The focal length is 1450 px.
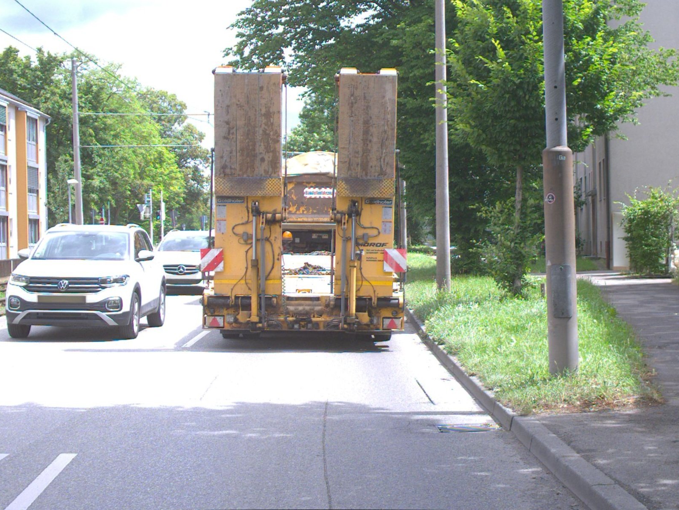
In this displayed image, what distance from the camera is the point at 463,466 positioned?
9.54 meters

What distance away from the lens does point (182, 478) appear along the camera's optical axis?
8.85 metres

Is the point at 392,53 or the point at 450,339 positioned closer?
the point at 450,339

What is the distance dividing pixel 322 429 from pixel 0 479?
3.04m

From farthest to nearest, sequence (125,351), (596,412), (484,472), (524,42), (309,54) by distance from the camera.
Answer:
(309,54)
(524,42)
(125,351)
(596,412)
(484,472)

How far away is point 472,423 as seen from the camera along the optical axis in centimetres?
1164

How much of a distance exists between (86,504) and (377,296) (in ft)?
32.1

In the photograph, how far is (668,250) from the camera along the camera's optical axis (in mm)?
38111

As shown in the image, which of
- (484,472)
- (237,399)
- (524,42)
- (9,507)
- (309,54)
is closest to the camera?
(9,507)

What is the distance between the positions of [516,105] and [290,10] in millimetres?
19003

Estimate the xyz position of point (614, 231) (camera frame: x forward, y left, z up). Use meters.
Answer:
(49.66, -9.35, 0.78)

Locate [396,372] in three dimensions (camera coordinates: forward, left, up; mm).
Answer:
(15777, -617, -1266)

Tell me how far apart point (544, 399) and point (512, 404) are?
42 cm

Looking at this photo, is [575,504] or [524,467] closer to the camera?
[575,504]

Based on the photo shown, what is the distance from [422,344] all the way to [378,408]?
7.27 m

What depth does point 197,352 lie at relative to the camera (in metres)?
17.9

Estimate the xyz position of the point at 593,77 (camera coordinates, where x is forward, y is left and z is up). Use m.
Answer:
(24.34, -4.24, 2.95)

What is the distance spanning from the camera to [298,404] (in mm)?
12699

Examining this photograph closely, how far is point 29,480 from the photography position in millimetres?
8750

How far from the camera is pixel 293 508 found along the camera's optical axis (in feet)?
26.4

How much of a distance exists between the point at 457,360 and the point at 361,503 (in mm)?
8577

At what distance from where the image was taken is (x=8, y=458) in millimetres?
9546

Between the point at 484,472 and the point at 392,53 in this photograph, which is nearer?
the point at 484,472
